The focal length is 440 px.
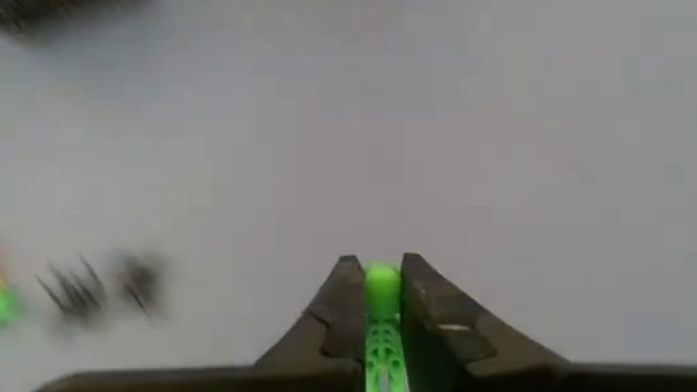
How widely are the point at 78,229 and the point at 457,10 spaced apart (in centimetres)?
22.0

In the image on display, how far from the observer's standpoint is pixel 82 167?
0.221m

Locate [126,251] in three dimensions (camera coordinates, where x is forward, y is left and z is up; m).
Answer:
(0.203, 0.105, -0.026)

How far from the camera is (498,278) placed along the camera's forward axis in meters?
0.182

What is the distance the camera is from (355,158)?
0.678 ft

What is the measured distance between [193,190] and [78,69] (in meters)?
0.108

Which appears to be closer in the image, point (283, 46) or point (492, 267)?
point (492, 267)

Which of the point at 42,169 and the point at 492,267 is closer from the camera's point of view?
the point at 492,267

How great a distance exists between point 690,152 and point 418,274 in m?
0.169

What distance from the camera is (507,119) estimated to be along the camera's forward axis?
8.08 inches

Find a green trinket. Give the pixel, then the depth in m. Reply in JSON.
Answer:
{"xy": [379, 322], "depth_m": 0.099}

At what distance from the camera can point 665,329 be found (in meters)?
0.169

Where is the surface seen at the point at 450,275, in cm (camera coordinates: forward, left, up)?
(18.4, -4.3, -3.3)

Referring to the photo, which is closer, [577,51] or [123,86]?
[577,51]

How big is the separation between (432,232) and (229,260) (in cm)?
9.1

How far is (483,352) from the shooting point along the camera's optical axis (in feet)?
0.202

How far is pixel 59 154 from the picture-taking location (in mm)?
226

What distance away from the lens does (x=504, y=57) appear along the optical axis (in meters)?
0.216
